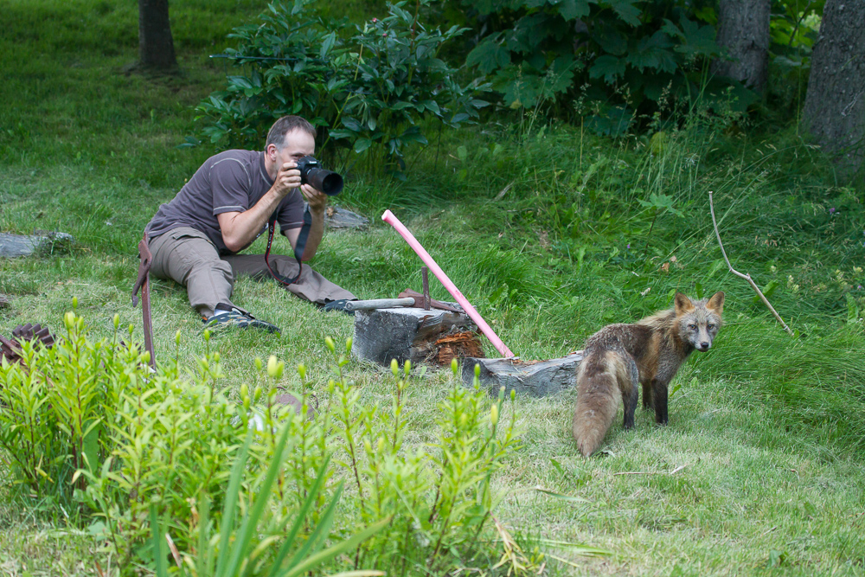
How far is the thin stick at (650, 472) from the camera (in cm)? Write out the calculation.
Edges: (613, 475), (684, 467)
Actual span ~ 32.1 cm
Apparent span = sqrt((684 - 613)**2 + (475 - 467)**2) = 71 px
Focal length ~ 1320 px
Distance from the camera = focal length * actual span / apparent span = 1320 * 32.1 / 71 = 596.8 cm
